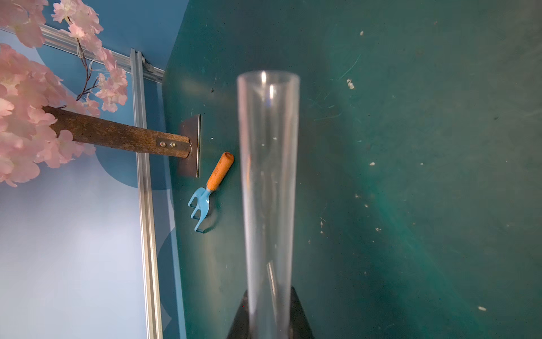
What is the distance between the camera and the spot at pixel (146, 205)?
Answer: 49.6 cm.
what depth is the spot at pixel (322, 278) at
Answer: 21.0 cm, roughly.
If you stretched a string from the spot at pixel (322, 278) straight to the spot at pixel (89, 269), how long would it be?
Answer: About 51.8 cm, straight-line.
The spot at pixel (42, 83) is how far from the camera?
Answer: I'd estimate 27.9 cm.
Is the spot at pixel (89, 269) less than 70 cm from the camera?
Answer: yes
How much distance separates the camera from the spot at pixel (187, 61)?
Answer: Roughly 50.2 cm.
